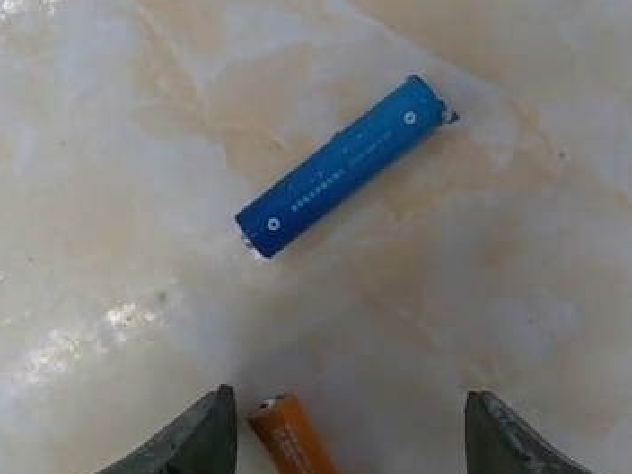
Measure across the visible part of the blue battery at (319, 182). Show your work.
Physical span ~ 4.2 cm
Edge pixels: (246, 238), (435, 95)
Span in pixels = sqrt((435 - 246)**2 + (238 - 95)**2) = 237 px
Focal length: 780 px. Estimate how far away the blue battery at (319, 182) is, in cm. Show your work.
Distance from the camera = focal length * physical span / span in pixels = 780 * 4.2 / 237 = 13.8 cm
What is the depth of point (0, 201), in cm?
14.5
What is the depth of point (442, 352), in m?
0.154
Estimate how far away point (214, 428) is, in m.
0.126
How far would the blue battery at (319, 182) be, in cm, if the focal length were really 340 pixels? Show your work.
Distance from the camera = focal length * physical span / span in pixels = 340 * 4.2 / 237 = 6.0 cm
